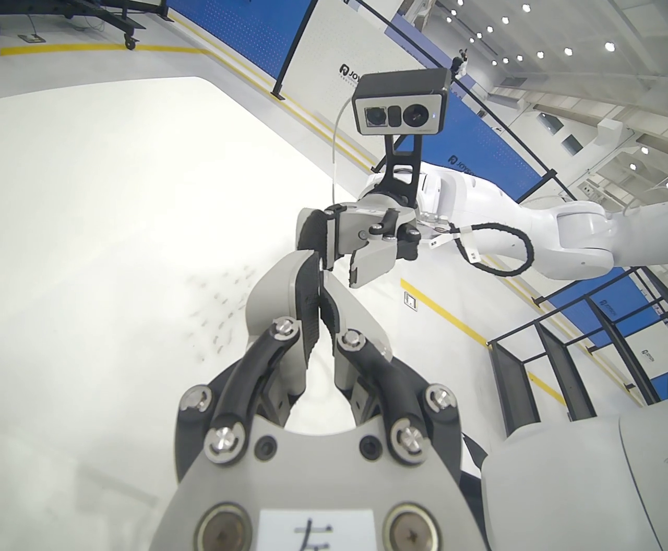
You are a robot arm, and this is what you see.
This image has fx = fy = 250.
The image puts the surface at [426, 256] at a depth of 8.4 feet.
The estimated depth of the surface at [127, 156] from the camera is 1.0 feet.
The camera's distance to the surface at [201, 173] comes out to 1.1 feet.
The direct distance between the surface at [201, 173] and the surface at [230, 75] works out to 9.8 feet.
